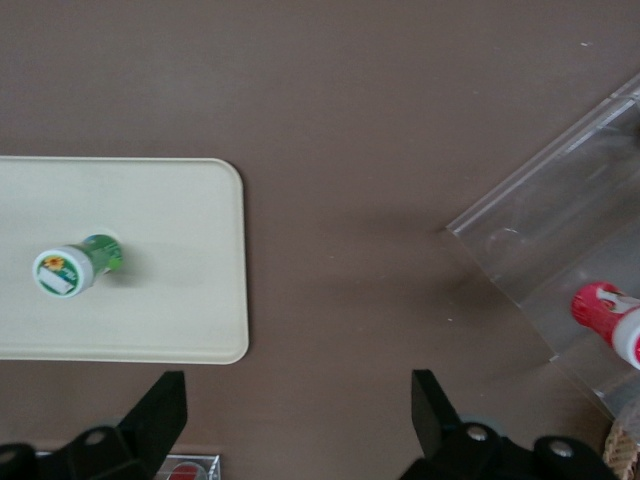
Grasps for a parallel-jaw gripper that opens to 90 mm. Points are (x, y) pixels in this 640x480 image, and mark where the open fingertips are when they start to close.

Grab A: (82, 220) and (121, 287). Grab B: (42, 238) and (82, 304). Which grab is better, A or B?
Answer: B

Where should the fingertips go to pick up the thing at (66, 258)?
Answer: [[57, 236], [94, 294]]

